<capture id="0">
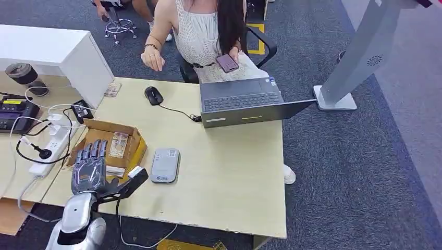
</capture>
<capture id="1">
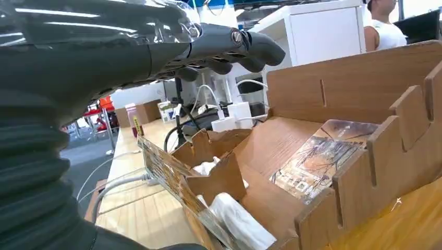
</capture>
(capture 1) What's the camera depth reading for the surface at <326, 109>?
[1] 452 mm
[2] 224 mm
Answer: [2] 224 mm
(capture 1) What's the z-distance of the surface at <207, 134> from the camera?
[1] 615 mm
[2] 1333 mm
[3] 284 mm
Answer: [3] 284 mm
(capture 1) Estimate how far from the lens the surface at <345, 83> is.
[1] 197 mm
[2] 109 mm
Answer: [1] 197 mm
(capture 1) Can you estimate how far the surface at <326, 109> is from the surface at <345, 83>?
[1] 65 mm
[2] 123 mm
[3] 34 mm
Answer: [3] 34 mm
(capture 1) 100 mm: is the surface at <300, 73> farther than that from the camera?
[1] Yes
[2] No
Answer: [1] Yes
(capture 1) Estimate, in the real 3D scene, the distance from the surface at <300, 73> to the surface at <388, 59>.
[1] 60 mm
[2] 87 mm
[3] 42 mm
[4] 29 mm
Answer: [2] 87 mm
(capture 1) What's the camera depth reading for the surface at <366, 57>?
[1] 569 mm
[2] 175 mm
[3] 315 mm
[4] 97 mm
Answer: [2] 175 mm
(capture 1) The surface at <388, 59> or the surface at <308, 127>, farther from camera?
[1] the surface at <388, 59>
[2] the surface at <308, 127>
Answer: [2] the surface at <308, 127>
